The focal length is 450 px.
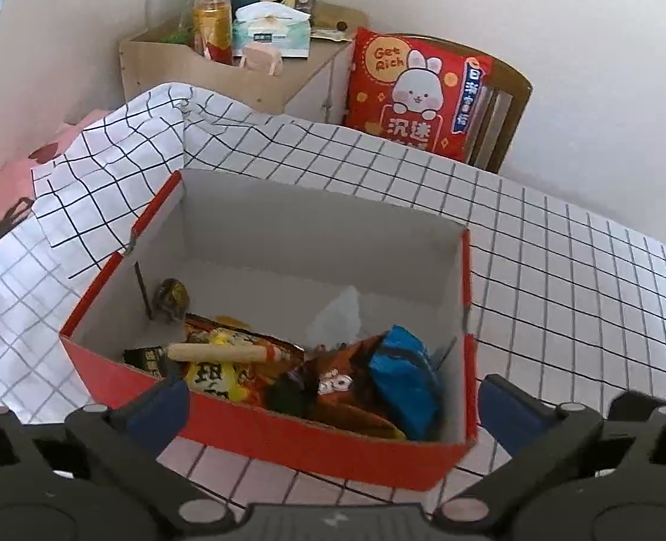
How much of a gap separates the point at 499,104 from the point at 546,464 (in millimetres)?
1184

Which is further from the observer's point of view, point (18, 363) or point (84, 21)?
point (84, 21)

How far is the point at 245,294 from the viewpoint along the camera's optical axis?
434 mm

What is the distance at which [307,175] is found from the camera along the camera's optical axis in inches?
23.26

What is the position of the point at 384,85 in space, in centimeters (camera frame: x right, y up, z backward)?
(12.7, 45.9, -104.3)

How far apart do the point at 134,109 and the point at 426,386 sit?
560mm

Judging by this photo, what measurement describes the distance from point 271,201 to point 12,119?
476 mm

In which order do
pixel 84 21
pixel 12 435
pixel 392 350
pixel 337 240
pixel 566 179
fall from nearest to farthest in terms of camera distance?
pixel 12 435 → pixel 392 350 → pixel 337 240 → pixel 84 21 → pixel 566 179

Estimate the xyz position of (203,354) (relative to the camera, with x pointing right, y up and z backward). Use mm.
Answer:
(-87, -56, -288)

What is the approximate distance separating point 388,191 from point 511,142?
808 millimetres

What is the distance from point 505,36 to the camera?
3.293 feet

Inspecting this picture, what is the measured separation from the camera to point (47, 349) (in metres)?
0.36

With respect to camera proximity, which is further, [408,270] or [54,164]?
[54,164]

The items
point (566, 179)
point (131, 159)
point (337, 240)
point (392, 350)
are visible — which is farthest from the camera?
point (566, 179)

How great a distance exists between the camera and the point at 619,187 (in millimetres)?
1158

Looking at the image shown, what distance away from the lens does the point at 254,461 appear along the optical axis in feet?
1.06

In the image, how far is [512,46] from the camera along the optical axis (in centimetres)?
101.6

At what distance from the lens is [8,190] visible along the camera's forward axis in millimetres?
503

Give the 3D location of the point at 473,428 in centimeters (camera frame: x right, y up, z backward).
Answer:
(8.6, -9.6, -25.2)

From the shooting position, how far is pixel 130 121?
1.910ft

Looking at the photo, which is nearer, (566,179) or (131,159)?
(131,159)

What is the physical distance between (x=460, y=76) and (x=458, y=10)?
0.20 metres

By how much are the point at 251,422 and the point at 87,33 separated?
2.328 feet
